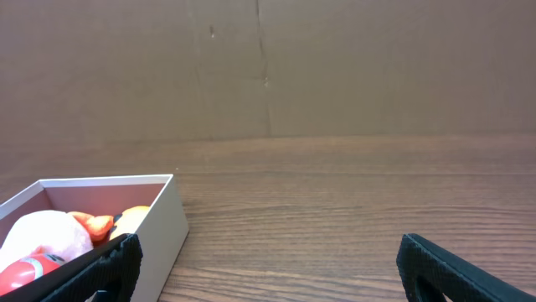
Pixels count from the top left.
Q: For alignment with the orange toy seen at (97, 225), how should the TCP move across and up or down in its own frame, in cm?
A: Left by 21.6 cm and down by 16.0 cm.
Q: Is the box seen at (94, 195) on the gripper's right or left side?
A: Left.
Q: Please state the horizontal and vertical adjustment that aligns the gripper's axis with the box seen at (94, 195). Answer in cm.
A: Left by 23.6 cm and down by 13.9 cm.
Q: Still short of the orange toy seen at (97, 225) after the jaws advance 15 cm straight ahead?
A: Yes.
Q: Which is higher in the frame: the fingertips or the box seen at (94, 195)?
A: The box seen at (94, 195).
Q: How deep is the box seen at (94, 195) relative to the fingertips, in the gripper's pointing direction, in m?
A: 0.236 m.
